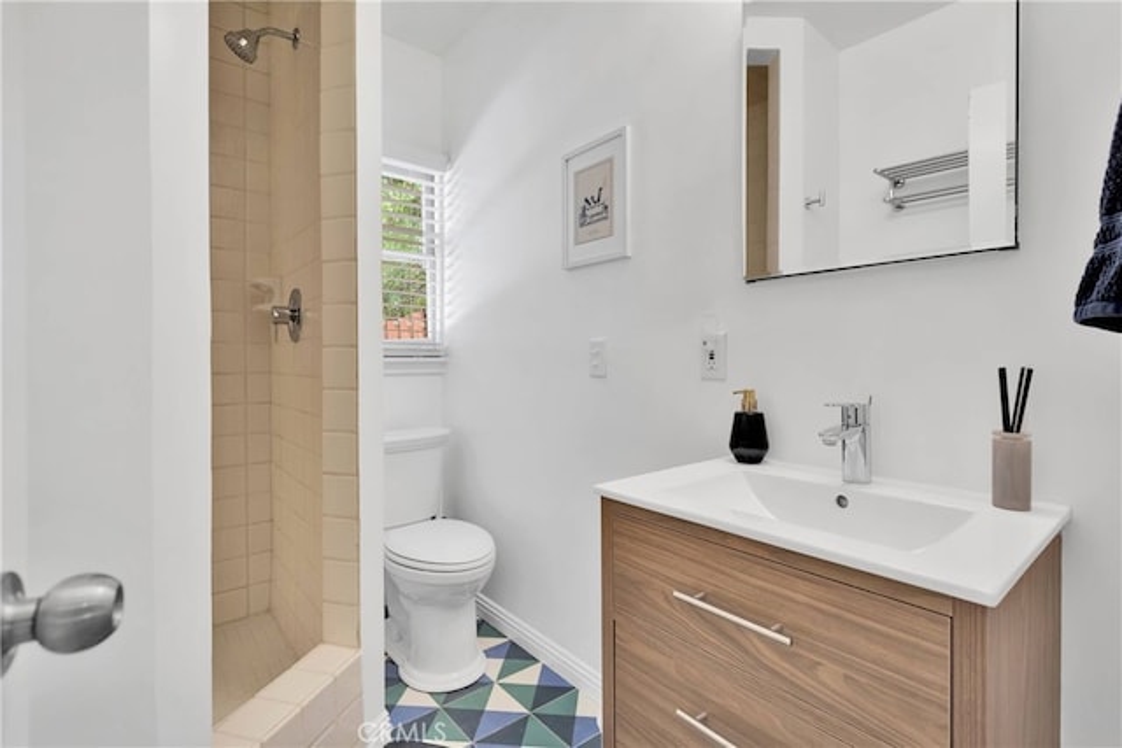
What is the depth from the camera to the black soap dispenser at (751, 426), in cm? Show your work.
Opposite edges: (749, 388), (749, 464)
Actual size across the line of sight ≈ 17.5 cm
Apparent size = 464 - 388 = 76 px
Focal length ≈ 570 px
Distance from the camera = focal length * actual size / apparent size = 570 * 17.5 / 76 = 131.2 cm
